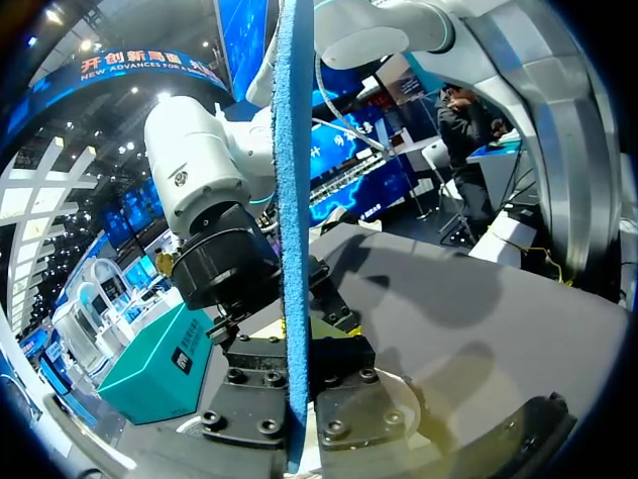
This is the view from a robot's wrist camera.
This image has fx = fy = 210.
The surface at (276, 314) is at a depth of 51.6 cm.
The surface at (242, 107) is at a depth of 181.4 cm.
Checking the surface at (396, 370) against the surface at (186, 158), the one with less depth is the surface at (186, 158).
The surface at (184, 344) lies at roughly 39.7 cm from the camera.
Seen from the camera, the surface at (149, 330) lies at a depth of 54.0 cm.
In camera coordinates, the surface at (420, 70) has a depth of 124.7 cm.
The estimated distance from the surface at (149, 330) to the surface at (396, 370) is 79.3 cm.
